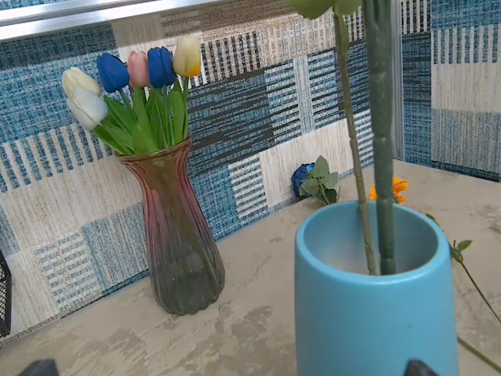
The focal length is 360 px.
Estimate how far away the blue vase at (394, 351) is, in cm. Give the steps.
Physical size ~ 7.4 cm
Edge pixels: (297, 356), (457, 348)
Apparent size = sqrt((457 - 297)**2 + (356 - 348)**2) = 160 px
Distance = focal length * physical size / apparent size = 360 * 7.4 / 160 = 16.6 cm
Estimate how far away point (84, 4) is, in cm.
45.2
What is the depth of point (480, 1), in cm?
61.6
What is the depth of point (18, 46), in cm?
45.8
